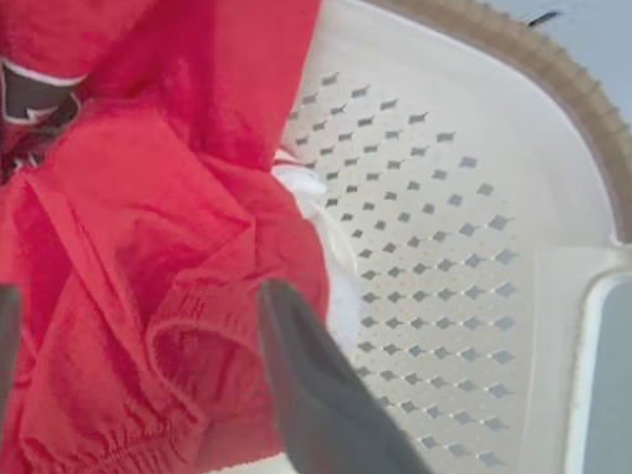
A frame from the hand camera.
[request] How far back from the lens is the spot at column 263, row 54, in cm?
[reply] 21.0 centimeters
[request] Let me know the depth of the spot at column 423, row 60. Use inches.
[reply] 9.0 inches
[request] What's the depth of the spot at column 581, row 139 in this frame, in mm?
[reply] 234 millimeters
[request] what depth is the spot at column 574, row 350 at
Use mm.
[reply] 239 millimeters
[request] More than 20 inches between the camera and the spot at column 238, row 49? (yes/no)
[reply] no
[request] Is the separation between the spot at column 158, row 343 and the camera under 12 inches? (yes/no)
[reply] yes
